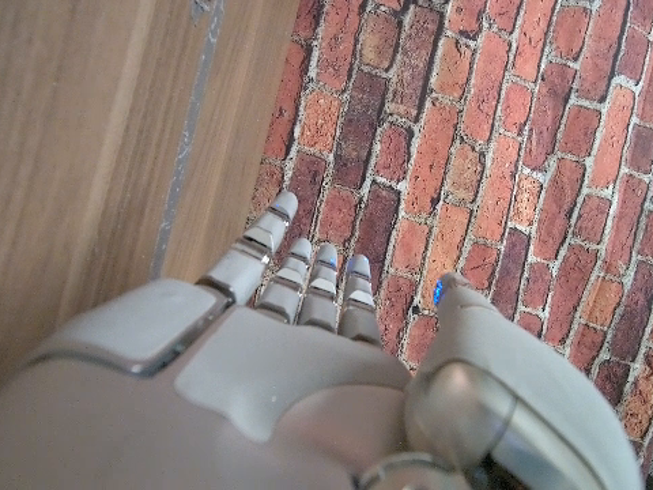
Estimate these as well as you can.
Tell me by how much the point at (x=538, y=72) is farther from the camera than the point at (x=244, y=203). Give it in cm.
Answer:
7.3
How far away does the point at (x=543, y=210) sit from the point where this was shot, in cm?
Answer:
54.7
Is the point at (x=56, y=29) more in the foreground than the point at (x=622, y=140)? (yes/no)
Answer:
yes
